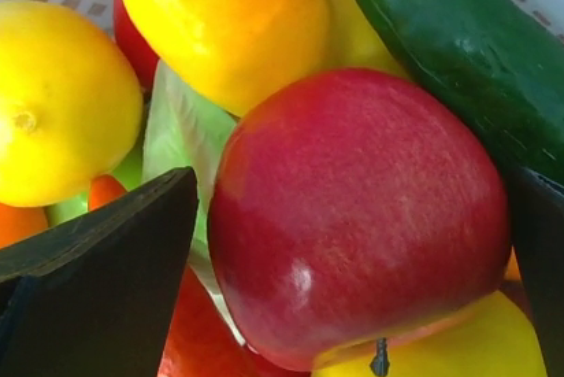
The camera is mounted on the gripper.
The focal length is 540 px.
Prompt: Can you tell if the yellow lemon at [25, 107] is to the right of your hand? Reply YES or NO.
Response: NO

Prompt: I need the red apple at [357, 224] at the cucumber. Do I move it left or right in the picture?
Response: Right

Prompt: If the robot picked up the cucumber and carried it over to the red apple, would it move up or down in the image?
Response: Down

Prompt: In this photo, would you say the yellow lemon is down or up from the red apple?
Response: Up

